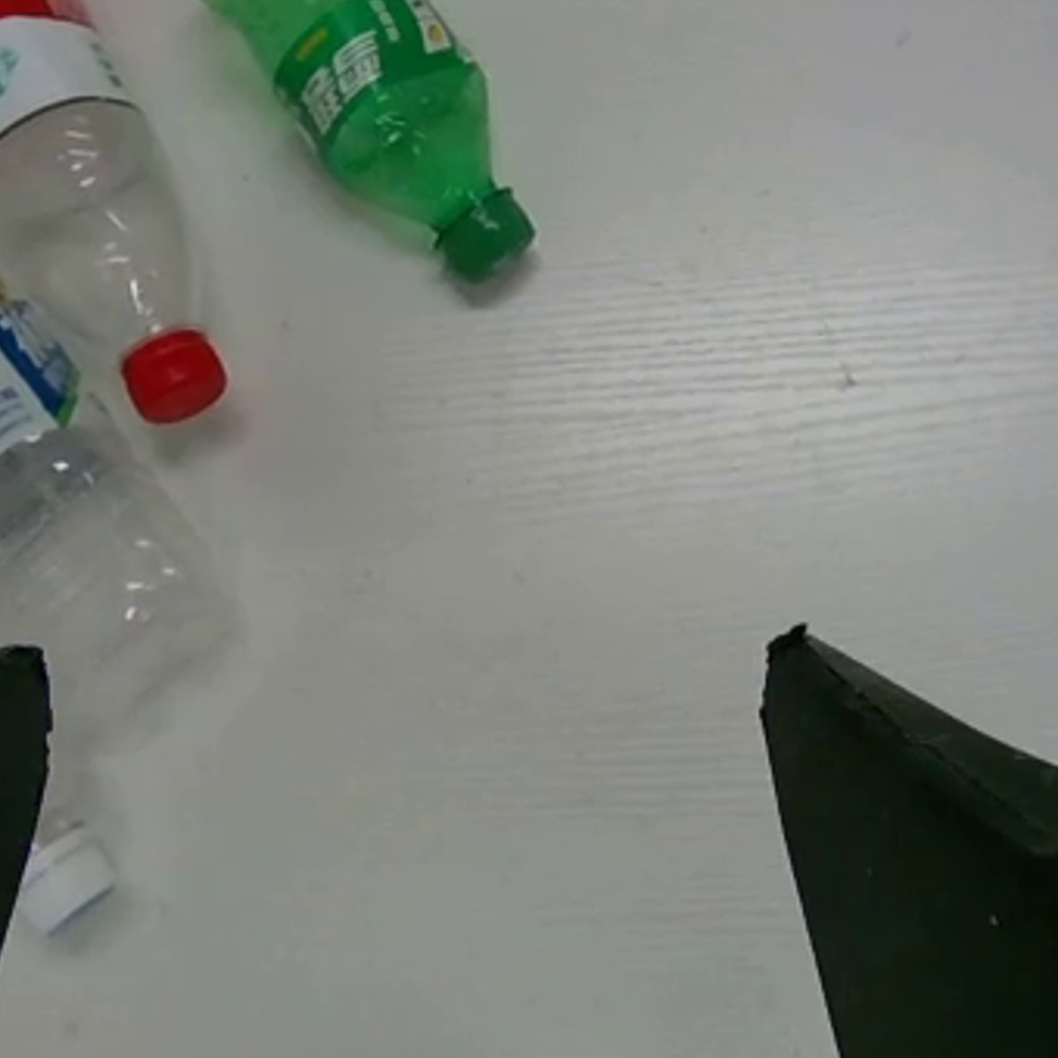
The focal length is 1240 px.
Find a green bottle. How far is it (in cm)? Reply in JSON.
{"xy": [384, 91], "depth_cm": 38.6}
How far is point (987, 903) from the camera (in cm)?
8.7
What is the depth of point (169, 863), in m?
0.40
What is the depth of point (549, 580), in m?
0.41
